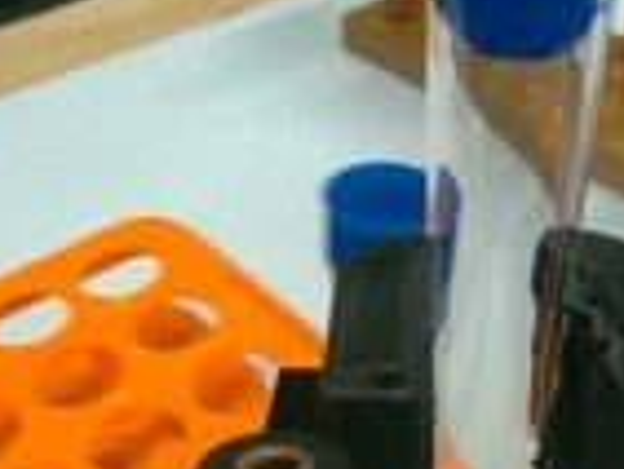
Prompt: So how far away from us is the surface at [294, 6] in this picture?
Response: ~16.9 inches

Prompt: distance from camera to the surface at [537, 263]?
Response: ~2.9 inches

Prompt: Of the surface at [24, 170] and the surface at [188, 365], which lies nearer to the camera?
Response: The surface at [188, 365]

